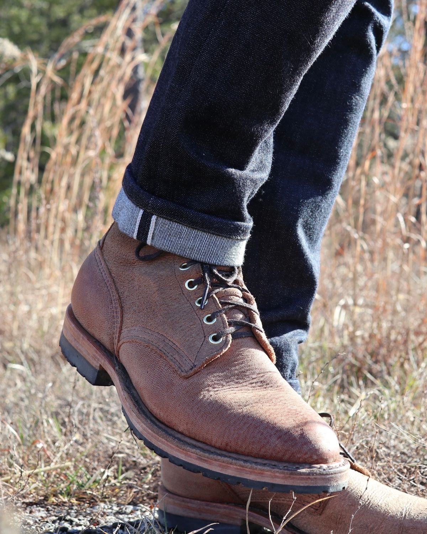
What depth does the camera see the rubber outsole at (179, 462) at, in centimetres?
75.5
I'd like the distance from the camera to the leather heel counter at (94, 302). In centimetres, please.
87.2
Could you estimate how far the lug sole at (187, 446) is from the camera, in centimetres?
75.7
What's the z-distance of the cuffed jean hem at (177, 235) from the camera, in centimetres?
79.6
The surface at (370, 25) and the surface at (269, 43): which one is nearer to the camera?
surface at (269, 43)
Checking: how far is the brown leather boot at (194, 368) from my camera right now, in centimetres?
77.8
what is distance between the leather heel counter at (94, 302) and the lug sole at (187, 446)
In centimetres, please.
19.3
